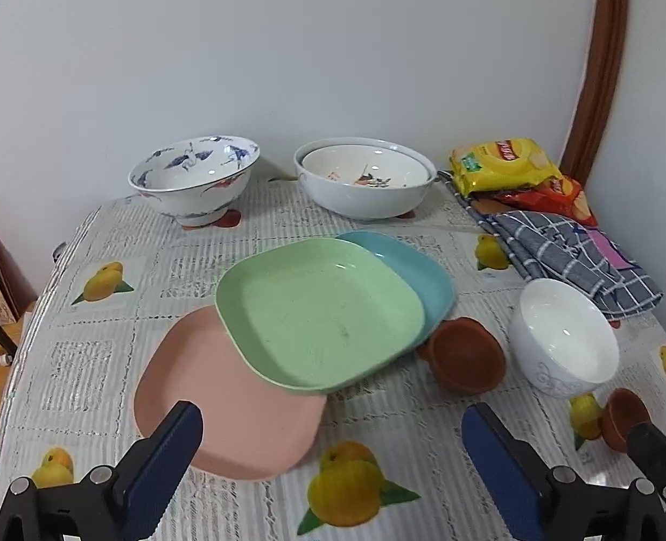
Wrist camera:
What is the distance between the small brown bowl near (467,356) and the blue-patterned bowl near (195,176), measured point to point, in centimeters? 44.1
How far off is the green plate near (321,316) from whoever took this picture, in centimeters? 26.4
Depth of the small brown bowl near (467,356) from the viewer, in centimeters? 26.4
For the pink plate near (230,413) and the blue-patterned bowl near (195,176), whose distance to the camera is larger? blue-patterned bowl
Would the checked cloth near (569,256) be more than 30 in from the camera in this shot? no
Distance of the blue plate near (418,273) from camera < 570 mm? yes
